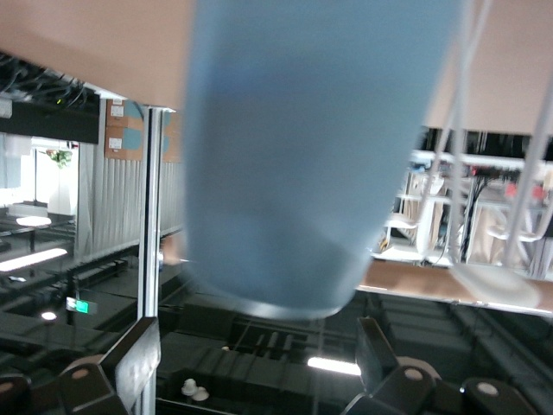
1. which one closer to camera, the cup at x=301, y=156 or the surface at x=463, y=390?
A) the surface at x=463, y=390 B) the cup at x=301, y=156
A
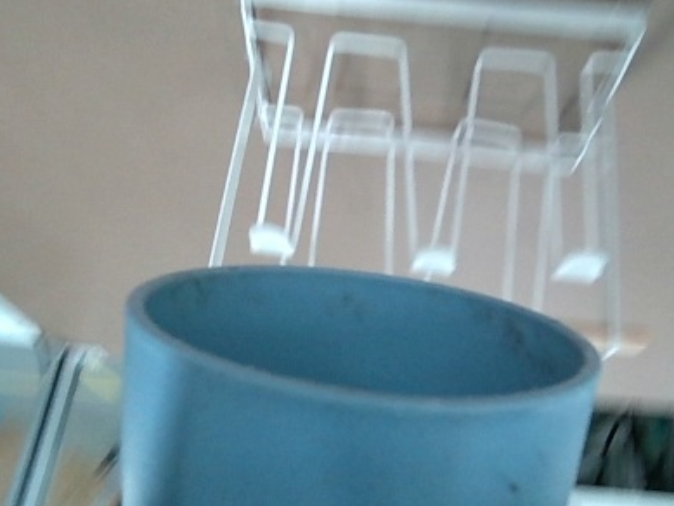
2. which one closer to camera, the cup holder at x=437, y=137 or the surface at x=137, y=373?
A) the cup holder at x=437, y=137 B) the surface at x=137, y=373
B
